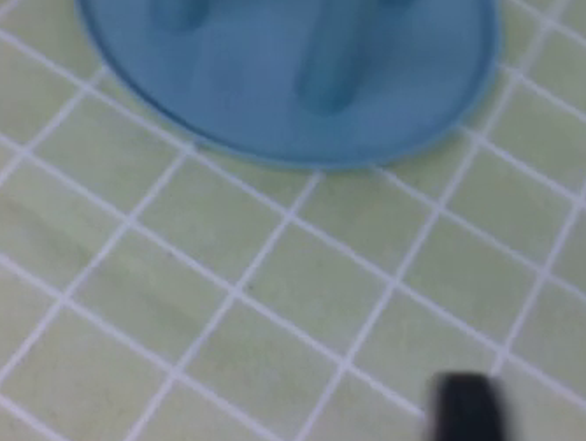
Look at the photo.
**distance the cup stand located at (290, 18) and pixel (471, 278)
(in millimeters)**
138 mm.

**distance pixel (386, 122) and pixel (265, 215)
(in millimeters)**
70 mm.

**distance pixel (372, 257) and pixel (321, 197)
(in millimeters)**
32 mm.

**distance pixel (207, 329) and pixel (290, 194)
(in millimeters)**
67 mm.

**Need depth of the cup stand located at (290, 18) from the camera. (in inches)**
18.1 in.

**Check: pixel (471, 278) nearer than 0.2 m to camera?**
No.

